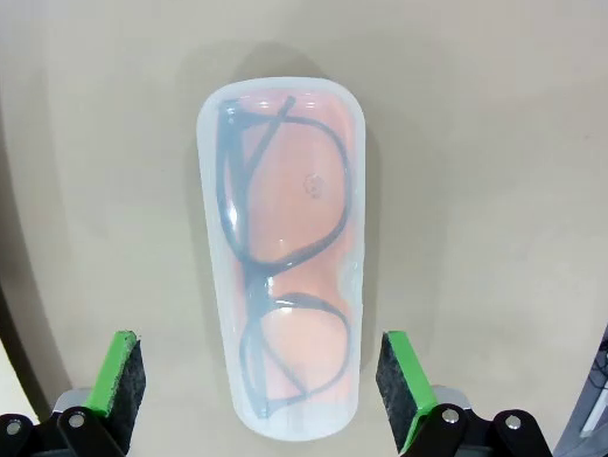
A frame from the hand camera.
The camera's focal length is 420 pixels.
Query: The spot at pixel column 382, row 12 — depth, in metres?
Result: About 0.150 metres from the camera.
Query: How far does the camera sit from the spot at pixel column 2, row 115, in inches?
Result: Estimated at 6.7 inches.
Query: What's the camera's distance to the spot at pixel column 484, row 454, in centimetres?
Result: Roughly 9.0 centimetres from the viewpoint.
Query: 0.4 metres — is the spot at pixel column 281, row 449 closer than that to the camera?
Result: Yep.
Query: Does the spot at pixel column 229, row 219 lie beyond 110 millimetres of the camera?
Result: Yep.
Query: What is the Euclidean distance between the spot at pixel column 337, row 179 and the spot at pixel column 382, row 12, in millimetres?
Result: The distance is about 69 millimetres.
